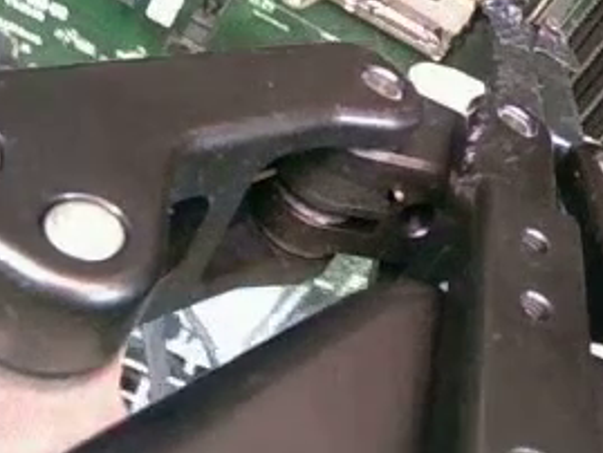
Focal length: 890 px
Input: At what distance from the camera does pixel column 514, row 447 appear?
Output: 6.6 cm
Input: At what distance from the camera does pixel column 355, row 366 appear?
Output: 7.7 cm
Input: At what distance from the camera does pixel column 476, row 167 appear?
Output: 10.6 cm
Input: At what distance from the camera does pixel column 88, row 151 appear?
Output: 8.0 cm
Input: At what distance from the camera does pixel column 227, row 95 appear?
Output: 9.6 cm
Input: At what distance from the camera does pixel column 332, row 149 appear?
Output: 10.7 cm
